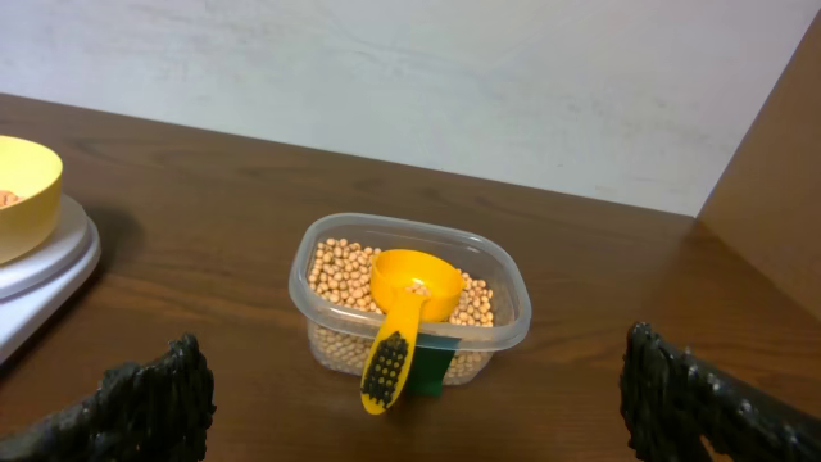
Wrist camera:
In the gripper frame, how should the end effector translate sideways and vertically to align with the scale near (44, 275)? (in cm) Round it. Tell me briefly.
Move the gripper 24cm to the left and 7cm down.
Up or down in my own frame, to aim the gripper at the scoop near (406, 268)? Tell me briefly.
Move down.
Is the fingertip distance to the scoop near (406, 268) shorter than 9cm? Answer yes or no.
No
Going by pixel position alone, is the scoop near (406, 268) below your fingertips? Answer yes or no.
No.
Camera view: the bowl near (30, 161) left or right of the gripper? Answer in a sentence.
Compared with the jaws, the bowl near (30, 161) is off to the left.
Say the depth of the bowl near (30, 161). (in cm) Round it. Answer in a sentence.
Seen from the camera, the bowl near (30, 161) lies at a depth of 29cm.
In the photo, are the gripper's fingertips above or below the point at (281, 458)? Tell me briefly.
In the photo, the gripper's fingertips are above the point at (281, 458).
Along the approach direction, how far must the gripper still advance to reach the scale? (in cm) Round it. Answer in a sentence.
Moving straight along its axis, the tool tip reaches the level of the scale after 16cm.
